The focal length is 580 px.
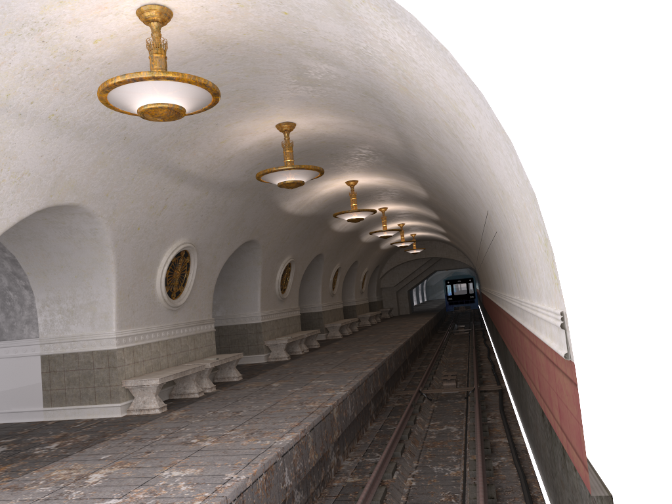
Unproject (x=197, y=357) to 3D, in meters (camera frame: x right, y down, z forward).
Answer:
(-2.59, 1.98, 10.86)

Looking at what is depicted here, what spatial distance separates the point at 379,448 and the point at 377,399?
275cm

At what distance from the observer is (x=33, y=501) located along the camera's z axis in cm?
476

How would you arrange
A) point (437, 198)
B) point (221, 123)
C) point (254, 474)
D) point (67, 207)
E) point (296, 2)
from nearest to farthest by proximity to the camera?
point (296, 2), point (254, 474), point (67, 207), point (221, 123), point (437, 198)

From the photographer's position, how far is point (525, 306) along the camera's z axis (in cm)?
514

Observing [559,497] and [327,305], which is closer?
[559,497]

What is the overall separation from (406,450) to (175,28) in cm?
676

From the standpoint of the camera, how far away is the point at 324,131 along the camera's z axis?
903 centimetres

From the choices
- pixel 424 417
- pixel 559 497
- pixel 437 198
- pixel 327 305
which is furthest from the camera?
pixel 327 305

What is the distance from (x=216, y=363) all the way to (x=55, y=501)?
18.3 feet

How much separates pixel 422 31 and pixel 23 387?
8192 mm

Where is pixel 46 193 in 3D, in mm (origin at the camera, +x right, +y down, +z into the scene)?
(-3277, -664, 6582)

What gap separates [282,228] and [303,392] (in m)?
5.86

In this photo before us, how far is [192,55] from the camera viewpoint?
19.5 feet

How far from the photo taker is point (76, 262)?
27.6ft

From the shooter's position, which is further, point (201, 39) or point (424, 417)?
point (424, 417)

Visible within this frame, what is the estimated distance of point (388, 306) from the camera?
33.9 m

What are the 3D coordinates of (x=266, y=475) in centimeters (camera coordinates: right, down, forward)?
(-62, 201, 524)

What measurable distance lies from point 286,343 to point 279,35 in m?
9.83

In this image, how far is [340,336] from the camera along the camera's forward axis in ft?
65.8

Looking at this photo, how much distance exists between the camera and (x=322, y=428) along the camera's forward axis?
718 cm

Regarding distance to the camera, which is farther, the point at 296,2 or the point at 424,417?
the point at 424,417

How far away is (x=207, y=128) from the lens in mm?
7887
